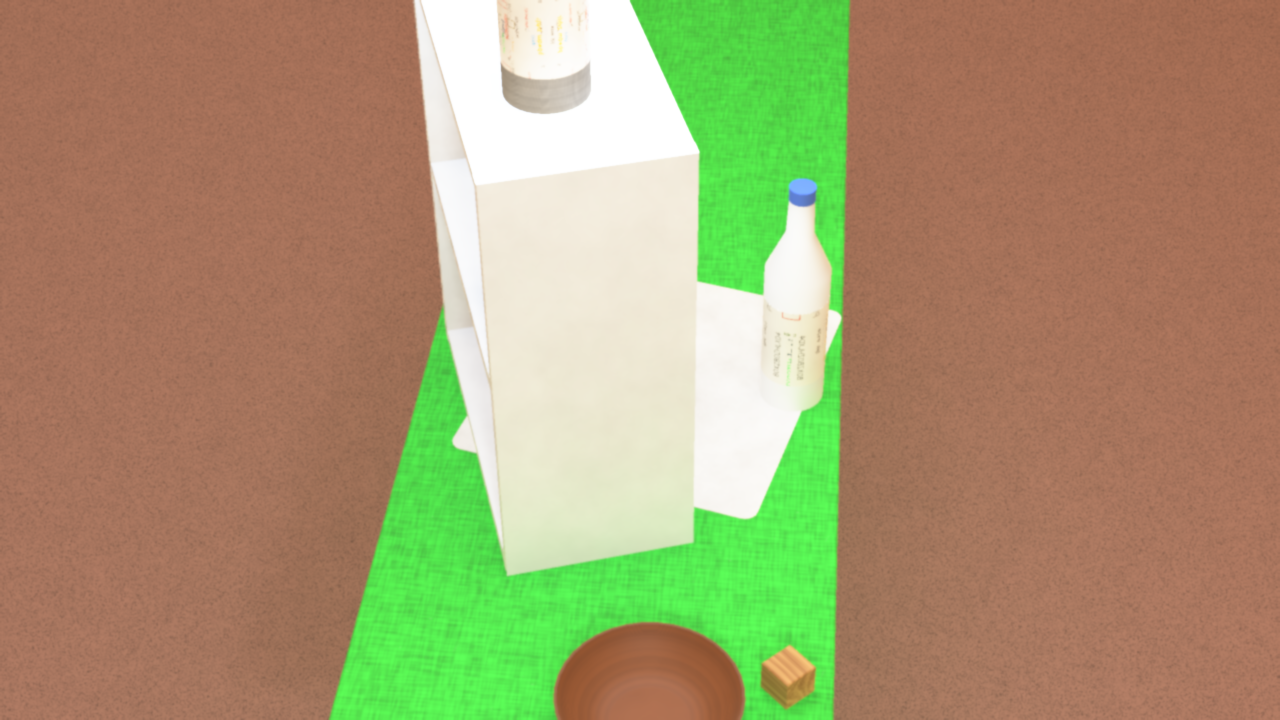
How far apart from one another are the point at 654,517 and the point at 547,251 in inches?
15.60

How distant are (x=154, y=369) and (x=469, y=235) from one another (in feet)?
4.832

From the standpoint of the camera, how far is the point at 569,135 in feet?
5.863

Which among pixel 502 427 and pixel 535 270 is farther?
pixel 502 427

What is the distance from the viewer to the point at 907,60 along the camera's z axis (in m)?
4.143

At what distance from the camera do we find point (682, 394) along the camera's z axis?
1.956 m

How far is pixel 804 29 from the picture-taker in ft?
9.599

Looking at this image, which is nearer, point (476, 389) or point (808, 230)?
point (808, 230)

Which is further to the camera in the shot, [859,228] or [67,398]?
[859,228]

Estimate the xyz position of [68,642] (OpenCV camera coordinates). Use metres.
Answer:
(-0.873, 0.432, 2.907)

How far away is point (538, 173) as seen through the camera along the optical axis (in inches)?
68.51

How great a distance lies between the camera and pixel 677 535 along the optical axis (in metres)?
2.091

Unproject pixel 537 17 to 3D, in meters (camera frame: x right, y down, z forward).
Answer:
(-0.094, -0.314, 1.744)

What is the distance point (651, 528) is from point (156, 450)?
1424 mm

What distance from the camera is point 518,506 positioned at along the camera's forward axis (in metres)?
2.005

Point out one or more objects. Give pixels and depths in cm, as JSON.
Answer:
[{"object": "bottle", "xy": [795, 309], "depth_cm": 216.3}]

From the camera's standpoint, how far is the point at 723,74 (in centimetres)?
283.1

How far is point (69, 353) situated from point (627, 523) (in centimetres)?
170.8
